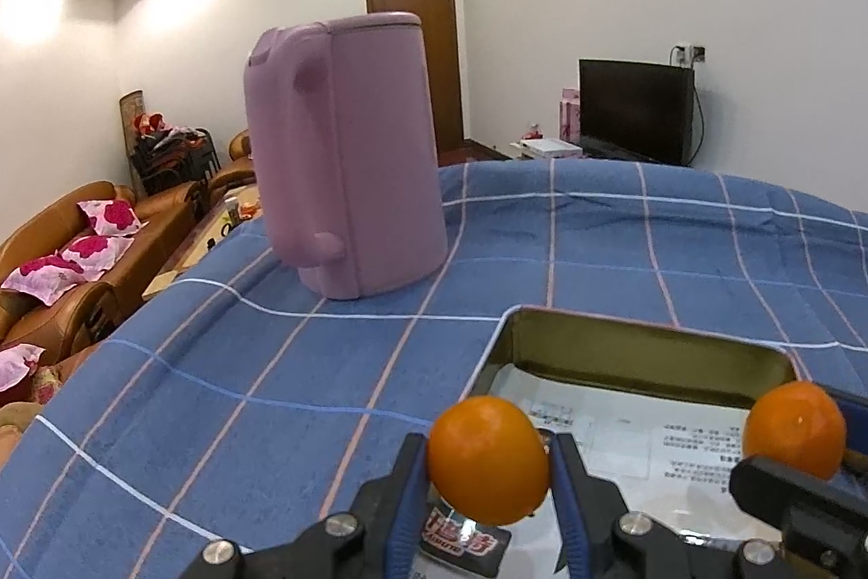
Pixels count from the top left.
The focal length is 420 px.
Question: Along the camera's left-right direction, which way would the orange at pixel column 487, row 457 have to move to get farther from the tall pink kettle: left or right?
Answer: right

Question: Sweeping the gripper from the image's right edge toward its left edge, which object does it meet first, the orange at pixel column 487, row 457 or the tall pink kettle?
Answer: the orange

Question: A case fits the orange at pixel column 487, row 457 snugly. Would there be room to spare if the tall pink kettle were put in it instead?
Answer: no

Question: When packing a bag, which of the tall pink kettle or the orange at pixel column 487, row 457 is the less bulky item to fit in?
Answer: the orange

